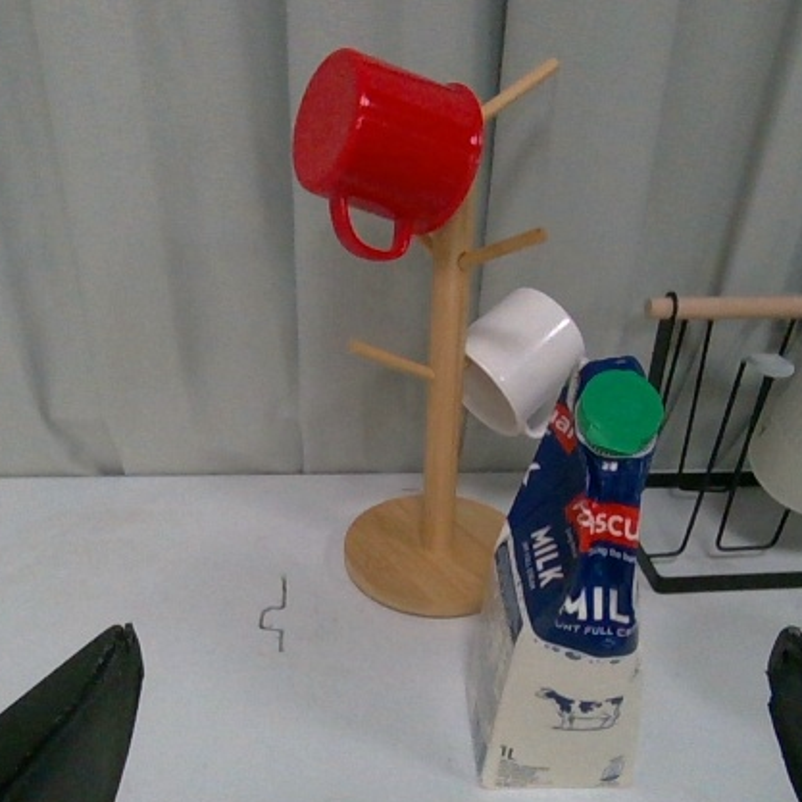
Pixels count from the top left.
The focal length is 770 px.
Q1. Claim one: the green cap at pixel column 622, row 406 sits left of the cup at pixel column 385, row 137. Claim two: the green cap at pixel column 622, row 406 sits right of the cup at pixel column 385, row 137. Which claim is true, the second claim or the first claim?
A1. the second claim

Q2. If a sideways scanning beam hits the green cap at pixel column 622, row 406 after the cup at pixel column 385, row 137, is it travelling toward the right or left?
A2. right

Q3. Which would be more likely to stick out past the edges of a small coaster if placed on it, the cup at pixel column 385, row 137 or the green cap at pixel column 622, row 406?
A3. the cup

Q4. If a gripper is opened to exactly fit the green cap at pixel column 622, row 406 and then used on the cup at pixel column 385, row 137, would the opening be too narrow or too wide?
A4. too narrow

